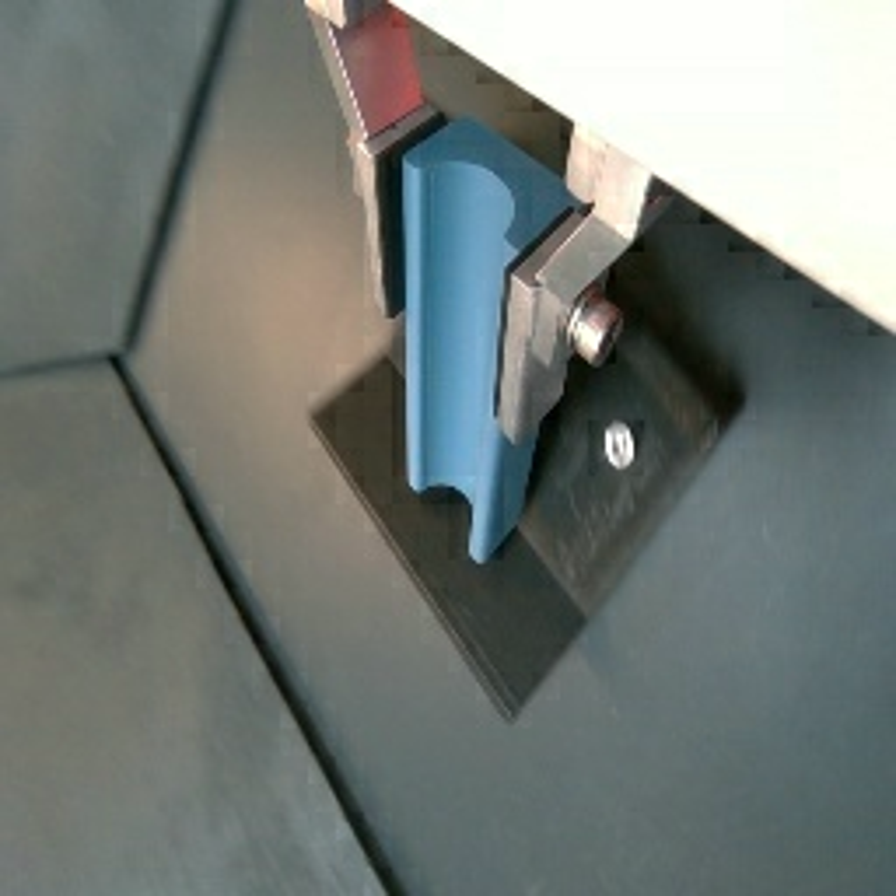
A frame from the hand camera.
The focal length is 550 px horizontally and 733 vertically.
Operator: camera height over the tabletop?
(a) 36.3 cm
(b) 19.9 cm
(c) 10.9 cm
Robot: b
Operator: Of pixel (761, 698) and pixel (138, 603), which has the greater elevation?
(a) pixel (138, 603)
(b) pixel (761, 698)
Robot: a
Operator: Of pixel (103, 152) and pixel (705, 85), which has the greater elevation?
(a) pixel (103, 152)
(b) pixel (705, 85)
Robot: b
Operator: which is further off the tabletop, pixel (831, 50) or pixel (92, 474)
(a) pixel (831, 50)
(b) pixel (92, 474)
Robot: a
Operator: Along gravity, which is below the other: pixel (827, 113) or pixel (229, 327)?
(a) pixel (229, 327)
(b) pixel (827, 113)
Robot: a
